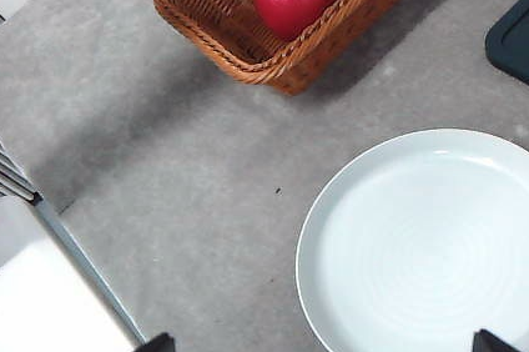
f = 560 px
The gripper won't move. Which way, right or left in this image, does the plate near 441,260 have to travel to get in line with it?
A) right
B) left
B
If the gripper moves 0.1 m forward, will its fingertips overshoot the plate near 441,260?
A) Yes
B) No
B
